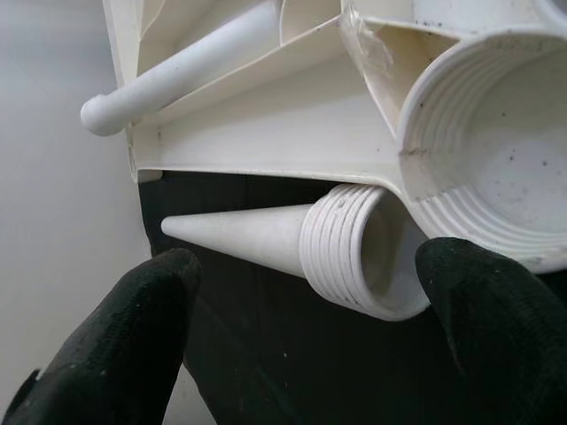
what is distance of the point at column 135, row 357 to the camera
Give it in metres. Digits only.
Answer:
0.065
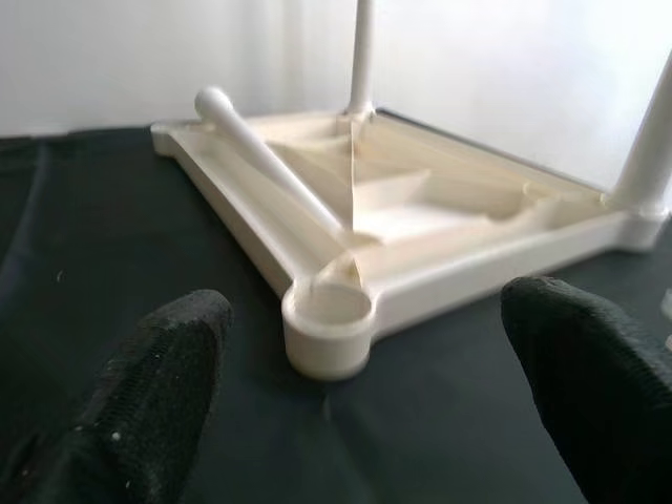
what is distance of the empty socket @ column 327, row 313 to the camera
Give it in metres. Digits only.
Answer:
0.240
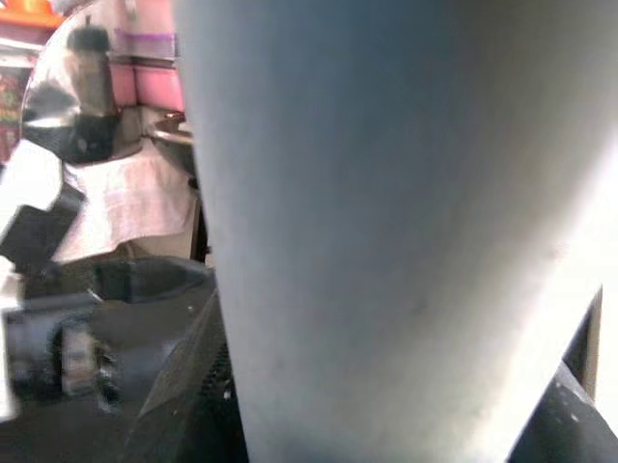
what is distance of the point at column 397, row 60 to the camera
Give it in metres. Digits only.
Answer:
0.037
